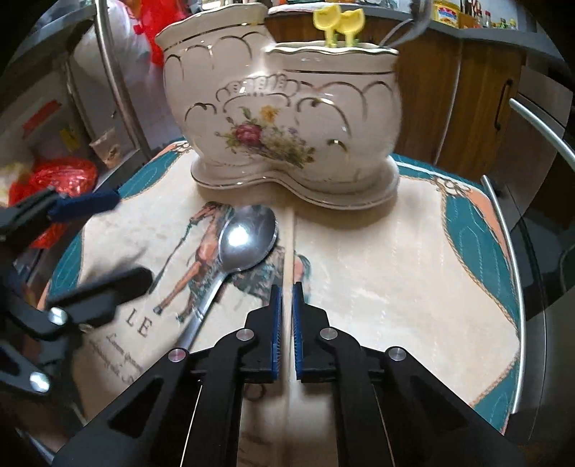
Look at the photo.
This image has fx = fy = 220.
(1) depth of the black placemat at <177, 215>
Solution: No black placemat in view, so I can't say.
(2) Estimate how far the printed placemat at <377, 273> lies from the surface at <135, 349> in the physical scene.
Solution: Around 167 mm, point to point.
(3) Where in the image can you see the wooden chopstick?
Solution: <288, 244>
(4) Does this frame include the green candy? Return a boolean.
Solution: false
(5) how far away is the surface at <408, 272> from the camera in this shot
Solution: The camera is 127 mm from the surface at <408, 272>.
(6) Find the cream two-compartment ceramic utensil holder and give the pixel.
Solution: <283, 118>
(7) The surface at <395, 235> is how far from the camera?
Solution: Roughly 145 mm.
